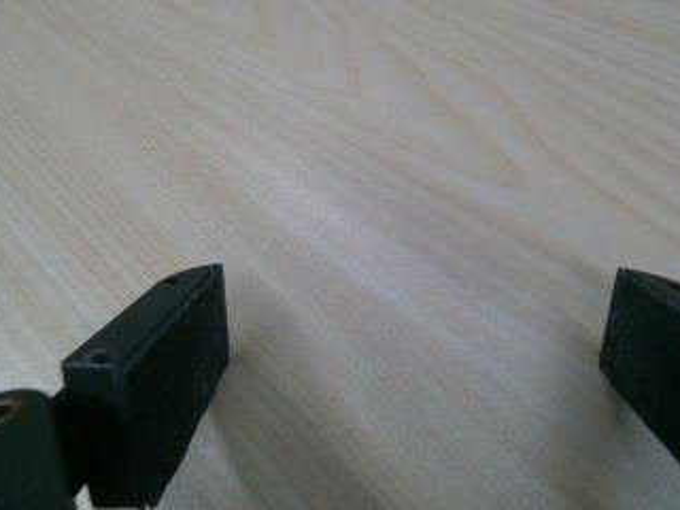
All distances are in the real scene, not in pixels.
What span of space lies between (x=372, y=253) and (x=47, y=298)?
0.078 m

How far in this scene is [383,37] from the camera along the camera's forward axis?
15.3 centimetres

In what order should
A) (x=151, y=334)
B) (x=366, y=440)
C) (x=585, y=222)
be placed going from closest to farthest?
1. (x=151, y=334)
2. (x=366, y=440)
3. (x=585, y=222)

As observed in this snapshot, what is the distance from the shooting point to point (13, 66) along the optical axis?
0.154m

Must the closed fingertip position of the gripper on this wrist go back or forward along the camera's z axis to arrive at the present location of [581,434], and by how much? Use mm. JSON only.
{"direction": "back", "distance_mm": 21}

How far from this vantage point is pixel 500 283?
10.8 centimetres

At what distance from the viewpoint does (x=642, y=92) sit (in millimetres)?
136

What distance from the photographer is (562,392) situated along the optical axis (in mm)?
95

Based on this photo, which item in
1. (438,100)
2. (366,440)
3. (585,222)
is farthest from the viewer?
(438,100)

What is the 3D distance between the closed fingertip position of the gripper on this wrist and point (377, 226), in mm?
16

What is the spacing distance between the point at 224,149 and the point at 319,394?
7.4 centimetres

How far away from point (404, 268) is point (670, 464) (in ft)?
0.221

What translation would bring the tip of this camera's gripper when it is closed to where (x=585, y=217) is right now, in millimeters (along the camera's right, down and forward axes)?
(47, -16, 4)

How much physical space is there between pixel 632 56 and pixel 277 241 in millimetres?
129

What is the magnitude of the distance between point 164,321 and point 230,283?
45 mm

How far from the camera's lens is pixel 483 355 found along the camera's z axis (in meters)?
0.100

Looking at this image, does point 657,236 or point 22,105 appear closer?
point 657,236

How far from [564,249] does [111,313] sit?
11.0 cm

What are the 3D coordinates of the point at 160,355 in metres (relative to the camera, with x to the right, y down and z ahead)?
(-0.024, 0.014, 0.064)

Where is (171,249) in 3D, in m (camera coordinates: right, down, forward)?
(-0.042, -0.001, 0.118)

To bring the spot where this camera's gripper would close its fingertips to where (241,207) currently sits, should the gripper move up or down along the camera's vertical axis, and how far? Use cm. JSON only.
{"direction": "up", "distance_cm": 1.9}

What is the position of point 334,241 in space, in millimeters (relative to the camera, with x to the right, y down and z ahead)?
(-1, -3, 116)

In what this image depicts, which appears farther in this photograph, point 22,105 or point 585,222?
point 22,105

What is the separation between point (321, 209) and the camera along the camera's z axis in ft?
0.397

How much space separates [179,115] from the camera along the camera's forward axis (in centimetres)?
14.0

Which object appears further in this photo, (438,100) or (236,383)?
(438,100)

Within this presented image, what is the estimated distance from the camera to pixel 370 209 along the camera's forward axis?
0.394 ft
